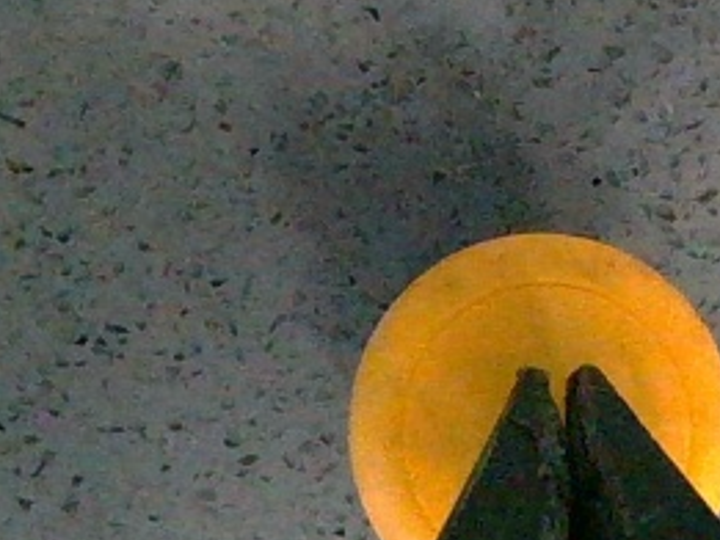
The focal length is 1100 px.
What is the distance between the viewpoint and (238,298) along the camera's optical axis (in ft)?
0.56

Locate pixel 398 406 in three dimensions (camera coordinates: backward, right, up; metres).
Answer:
(-0.103, 0.004, -0.012)

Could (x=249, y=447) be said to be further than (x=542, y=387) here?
Yes

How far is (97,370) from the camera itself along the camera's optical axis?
173 millimetres

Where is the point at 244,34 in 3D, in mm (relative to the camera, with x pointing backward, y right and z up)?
(-174, -18, 38)

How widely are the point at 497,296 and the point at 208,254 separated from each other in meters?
0.08

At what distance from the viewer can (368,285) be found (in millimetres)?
172

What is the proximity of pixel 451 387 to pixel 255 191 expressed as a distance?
0.08 metres

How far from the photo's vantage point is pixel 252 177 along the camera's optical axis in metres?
0.17

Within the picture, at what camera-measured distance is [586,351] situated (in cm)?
10.0

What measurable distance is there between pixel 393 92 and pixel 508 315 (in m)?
0.08

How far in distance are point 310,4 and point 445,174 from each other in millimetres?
35

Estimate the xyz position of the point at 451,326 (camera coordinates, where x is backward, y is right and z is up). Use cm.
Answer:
(-10.3, 0.9, -0.5)

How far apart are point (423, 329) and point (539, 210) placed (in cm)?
7.2

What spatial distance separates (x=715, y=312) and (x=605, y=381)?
8.1 cm

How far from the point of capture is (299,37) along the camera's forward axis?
0.571ft

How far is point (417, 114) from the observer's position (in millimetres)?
173

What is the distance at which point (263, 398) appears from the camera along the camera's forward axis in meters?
0.17

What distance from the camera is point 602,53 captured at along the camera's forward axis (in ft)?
0.56
